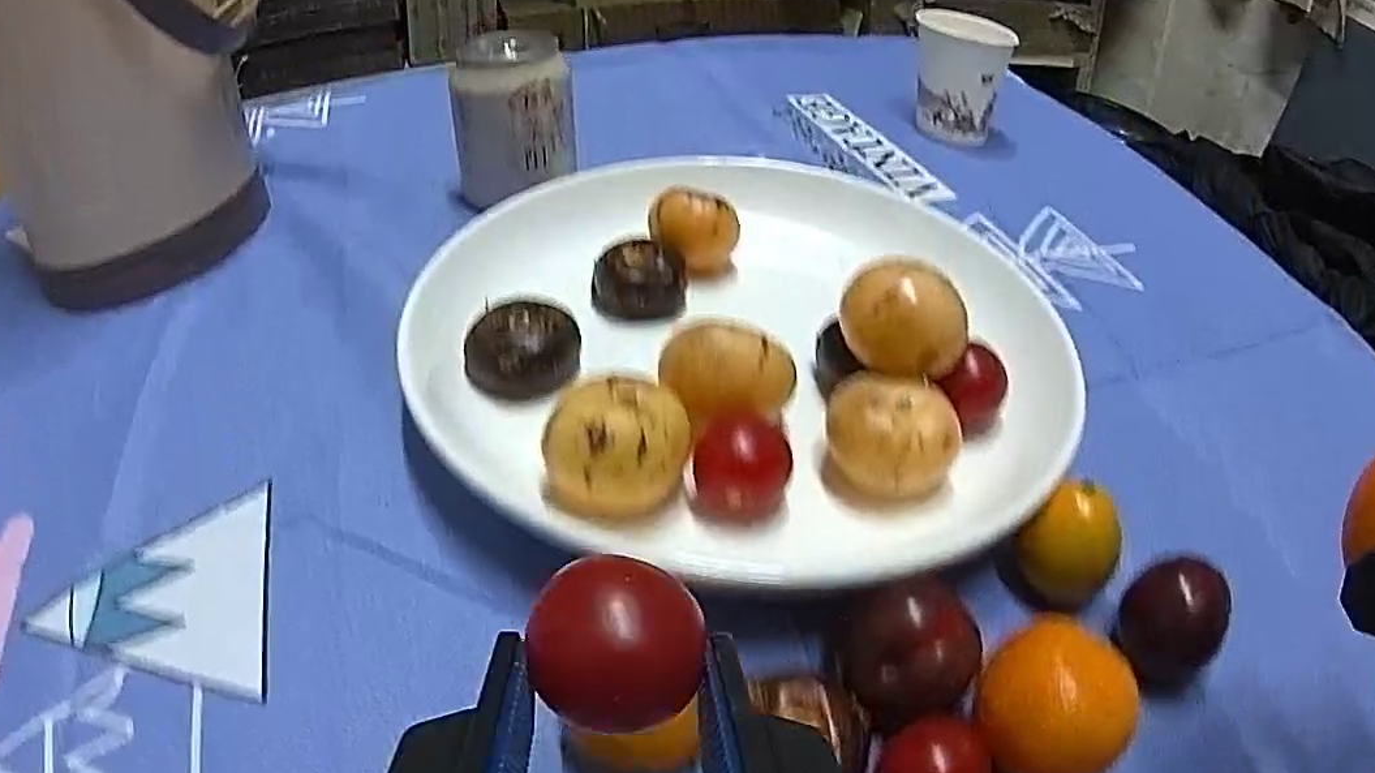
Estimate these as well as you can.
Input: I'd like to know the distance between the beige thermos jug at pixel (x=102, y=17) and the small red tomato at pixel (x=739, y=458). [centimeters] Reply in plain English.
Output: Measured point to point, the beige thermos jug at pixel (x=102, y=17) and the small red tomato at pixel (x=739, y=458) are 35.8cm apart.
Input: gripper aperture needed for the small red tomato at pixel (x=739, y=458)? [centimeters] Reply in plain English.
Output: The physical width of the small red tomato at pixel (x=739, y=458) comes out to 3.1cm.
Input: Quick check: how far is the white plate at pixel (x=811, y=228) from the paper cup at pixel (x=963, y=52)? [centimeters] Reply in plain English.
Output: Taking depth into account, the white plate at pixel (x=811, y=228) and the paper cup at pixel (x=963, y=52) are 21.7cm apart.
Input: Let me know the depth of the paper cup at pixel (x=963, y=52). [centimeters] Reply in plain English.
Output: The depth of the paper cup at pixel (x=963, y=52) is 44.6cm.
